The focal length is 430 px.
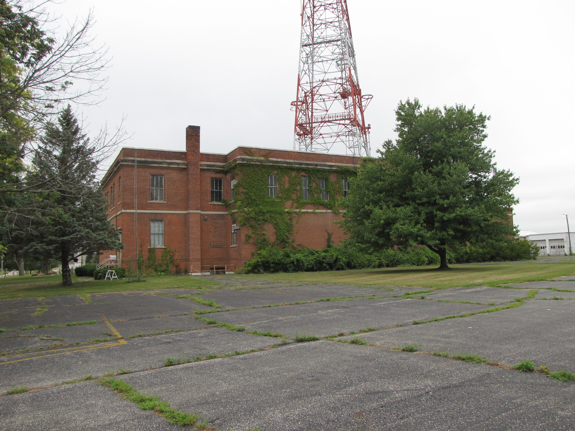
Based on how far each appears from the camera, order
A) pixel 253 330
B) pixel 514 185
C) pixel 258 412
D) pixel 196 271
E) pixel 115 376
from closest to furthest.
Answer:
pixel 258 412, pixel 115 376, pixel 253 330, pixel 514 185, pixel 196 271

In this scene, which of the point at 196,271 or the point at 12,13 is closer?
the point at 12,13

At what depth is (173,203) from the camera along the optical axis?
31.6 m

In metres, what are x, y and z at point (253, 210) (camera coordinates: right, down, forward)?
(-2.45, -0.38, 31.30)

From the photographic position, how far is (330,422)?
3500 millimetres

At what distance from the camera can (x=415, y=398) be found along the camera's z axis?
3.96 metres

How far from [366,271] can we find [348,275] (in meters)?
4.62

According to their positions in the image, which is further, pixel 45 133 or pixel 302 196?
pixel 302 196

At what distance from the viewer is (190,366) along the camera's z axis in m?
5.39

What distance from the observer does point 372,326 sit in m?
7.68

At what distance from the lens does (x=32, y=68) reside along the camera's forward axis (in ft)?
27.6

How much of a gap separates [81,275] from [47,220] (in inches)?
1102

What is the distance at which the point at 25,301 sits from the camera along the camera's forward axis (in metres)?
15.1

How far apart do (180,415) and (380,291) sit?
1137 centimetres

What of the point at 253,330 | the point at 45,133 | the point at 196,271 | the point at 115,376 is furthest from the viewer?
the point at 196,271

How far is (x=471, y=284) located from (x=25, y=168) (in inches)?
591

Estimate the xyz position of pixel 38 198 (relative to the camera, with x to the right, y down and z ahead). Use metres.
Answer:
(-7.19, -0.49, 12.52)

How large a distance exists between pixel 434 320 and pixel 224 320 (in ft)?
13.5

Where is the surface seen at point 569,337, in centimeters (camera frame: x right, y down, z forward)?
(404, 175, 621)

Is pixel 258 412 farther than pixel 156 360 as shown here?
No

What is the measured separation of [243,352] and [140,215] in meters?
26.6

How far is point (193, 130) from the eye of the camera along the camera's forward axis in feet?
105

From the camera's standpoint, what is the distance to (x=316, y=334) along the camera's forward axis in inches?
279
